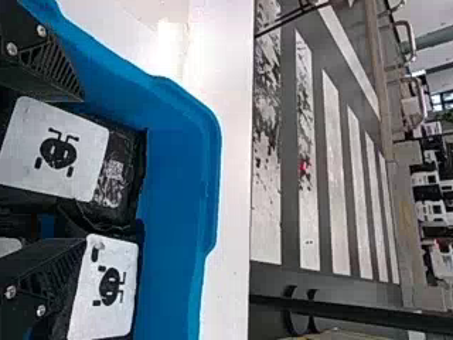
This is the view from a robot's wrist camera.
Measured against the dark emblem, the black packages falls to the right in the image.
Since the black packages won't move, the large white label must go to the right in the image to meet it.
